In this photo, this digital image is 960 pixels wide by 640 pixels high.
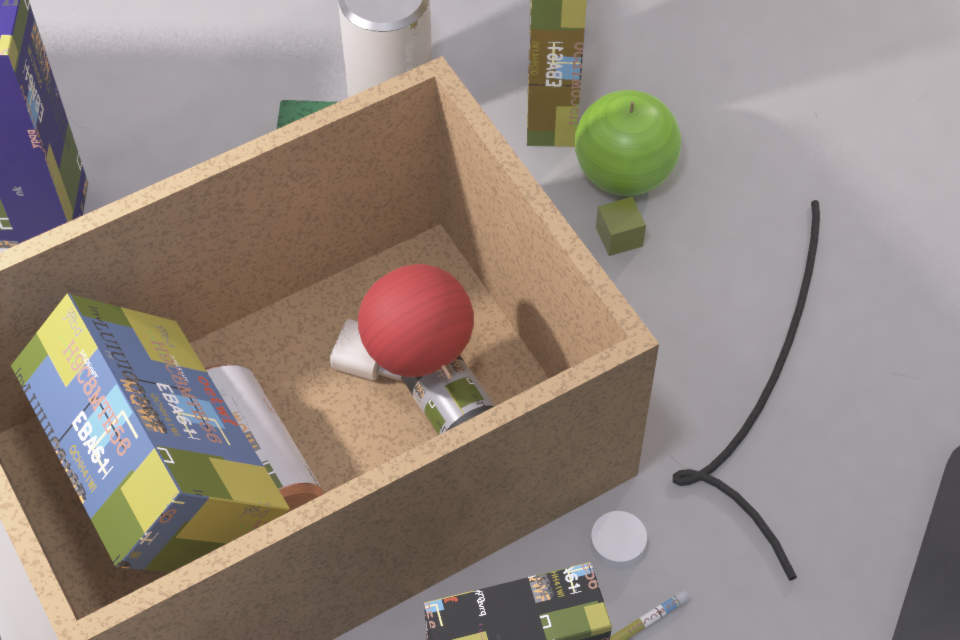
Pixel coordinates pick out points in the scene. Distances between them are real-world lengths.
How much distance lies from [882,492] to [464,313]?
0.309 meters

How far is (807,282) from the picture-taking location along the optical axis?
1230 millimetres

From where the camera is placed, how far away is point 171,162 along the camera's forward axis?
4.257 ft

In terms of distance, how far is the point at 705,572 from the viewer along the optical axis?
111.6 centimetres

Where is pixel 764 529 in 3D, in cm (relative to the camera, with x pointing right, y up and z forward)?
(18.8, -13.8, 112.6)

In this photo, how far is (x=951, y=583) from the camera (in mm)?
1100

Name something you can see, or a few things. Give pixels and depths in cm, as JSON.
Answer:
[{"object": "cube", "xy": [620, 226], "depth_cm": 123.1}]

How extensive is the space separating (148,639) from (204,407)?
6.34 inches

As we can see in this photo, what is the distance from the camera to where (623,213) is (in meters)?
1.238

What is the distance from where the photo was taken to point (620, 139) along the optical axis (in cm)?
122.4

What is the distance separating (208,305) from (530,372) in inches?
9.02

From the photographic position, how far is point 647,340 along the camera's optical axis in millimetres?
1012

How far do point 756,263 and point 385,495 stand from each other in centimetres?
40.2

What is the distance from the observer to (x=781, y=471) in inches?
45.48

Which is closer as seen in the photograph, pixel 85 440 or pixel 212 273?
pixel 85 440

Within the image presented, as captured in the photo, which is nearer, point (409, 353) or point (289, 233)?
point (409, 353)

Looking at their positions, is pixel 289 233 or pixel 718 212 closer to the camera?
pixel 289 233

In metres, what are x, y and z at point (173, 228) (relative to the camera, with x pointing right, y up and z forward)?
(-0.197, 0.059, 1.098)
